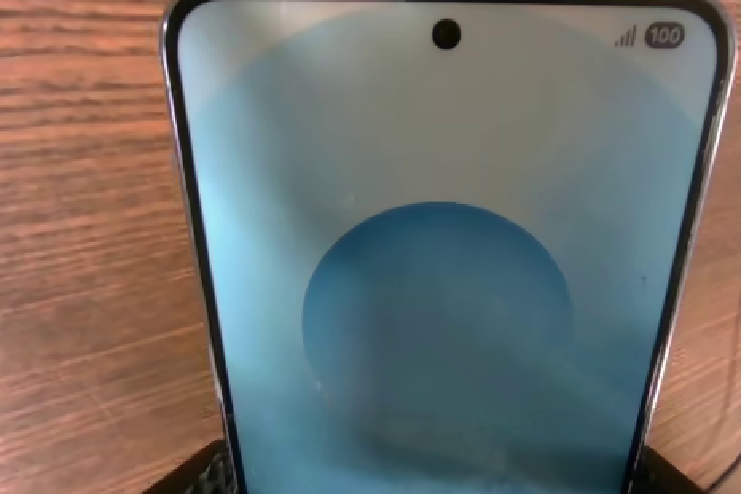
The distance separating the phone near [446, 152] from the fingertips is 2 inches.
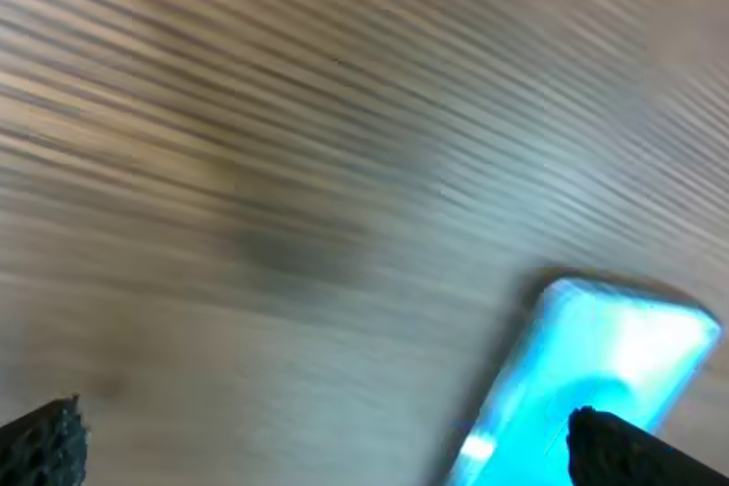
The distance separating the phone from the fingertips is 4 inches.
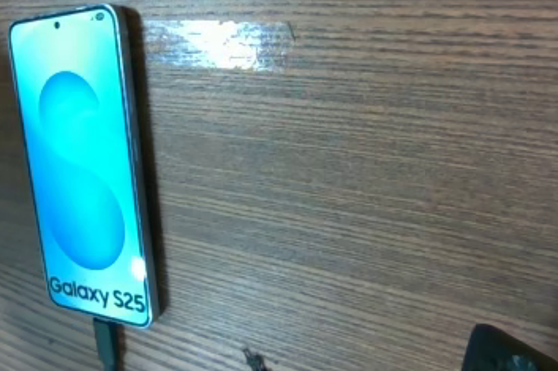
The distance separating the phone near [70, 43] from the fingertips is 7 inches.
